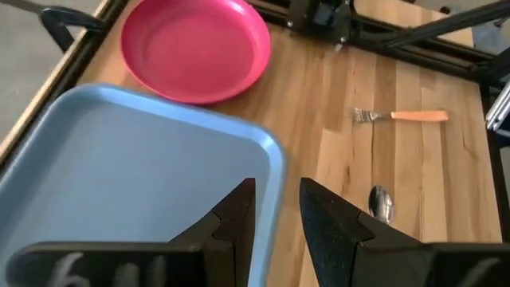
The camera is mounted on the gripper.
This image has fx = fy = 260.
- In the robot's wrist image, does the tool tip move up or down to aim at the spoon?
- Down.
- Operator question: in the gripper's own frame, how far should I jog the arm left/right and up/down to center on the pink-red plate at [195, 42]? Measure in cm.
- 12.5cm to the left; 7.3cm up.
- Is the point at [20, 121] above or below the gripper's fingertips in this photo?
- Above.
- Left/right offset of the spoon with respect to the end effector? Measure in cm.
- 17.6cm to the right.
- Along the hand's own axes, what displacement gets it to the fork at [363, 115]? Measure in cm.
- 18.4cm to the right; 5.4cm down; 36.4cm forward.
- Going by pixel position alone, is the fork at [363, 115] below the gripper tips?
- No.
